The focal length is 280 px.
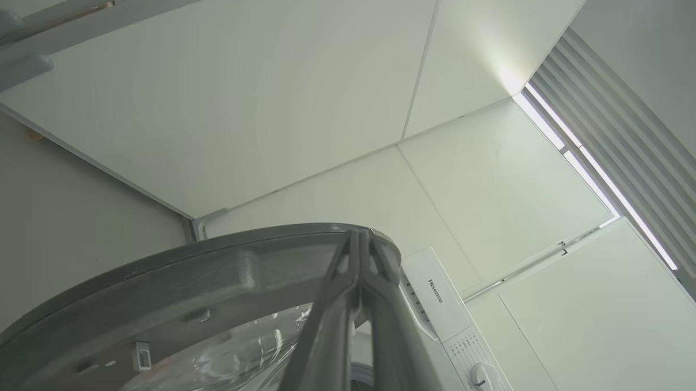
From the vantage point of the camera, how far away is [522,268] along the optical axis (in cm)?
106.7

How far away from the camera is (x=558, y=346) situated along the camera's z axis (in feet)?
3.114

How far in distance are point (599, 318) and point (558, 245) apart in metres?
0.275

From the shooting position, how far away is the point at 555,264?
106.1 cm

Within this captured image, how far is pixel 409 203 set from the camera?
1.190 m

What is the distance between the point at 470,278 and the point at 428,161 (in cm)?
51.3

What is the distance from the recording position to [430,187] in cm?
121.5

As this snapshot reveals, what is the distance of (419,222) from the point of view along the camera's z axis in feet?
3.794

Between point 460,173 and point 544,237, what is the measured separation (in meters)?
0.407

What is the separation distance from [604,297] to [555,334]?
9.70 inches

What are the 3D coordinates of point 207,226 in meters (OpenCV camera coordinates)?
(-0.584, 0.130, 1.196)

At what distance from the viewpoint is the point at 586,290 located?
101.3 centimetres

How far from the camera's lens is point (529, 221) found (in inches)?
44.46

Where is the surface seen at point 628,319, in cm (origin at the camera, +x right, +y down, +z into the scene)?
(100.0, 44.5, 96.4)

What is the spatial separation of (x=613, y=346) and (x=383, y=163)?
3.480ft

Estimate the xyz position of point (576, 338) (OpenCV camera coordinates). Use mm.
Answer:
(790, 498, 954)

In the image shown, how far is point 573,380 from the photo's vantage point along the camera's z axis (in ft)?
2.965

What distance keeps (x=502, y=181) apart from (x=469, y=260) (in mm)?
388
